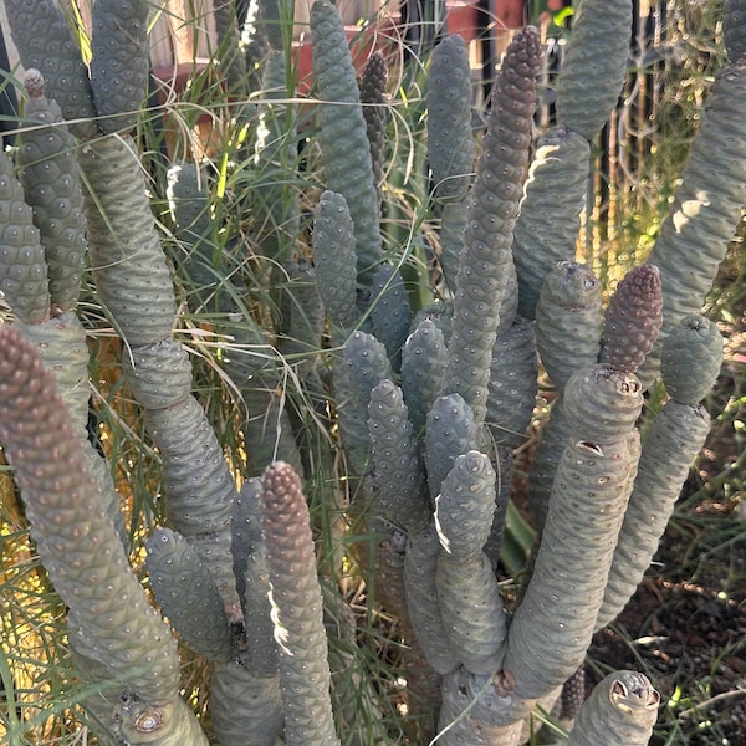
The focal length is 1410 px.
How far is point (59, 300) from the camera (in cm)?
88.0
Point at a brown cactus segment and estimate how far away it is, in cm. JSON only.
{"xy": [633, 318], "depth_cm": 87.2}
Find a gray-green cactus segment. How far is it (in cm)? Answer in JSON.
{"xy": [494, 225], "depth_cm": 88.4}
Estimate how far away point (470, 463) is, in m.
0.896
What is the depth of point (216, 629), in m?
0.933
